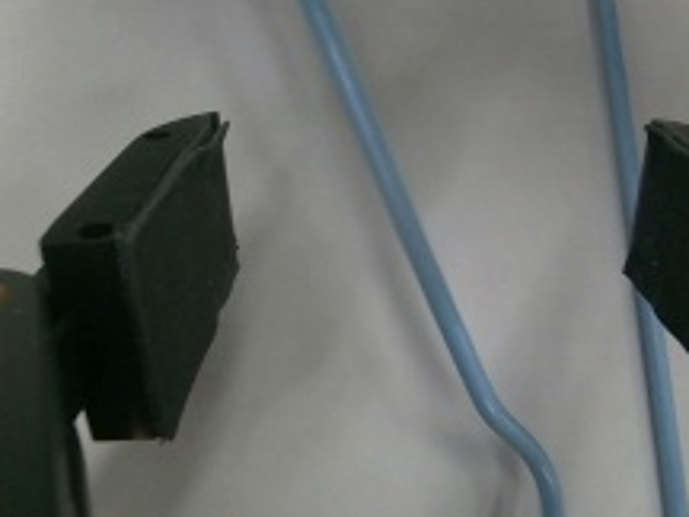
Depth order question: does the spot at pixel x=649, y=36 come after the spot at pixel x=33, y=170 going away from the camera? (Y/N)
Y

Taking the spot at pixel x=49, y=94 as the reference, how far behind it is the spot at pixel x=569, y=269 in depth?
approximately 2.0cm

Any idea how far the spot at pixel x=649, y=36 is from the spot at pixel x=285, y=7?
approximately 9.4cm

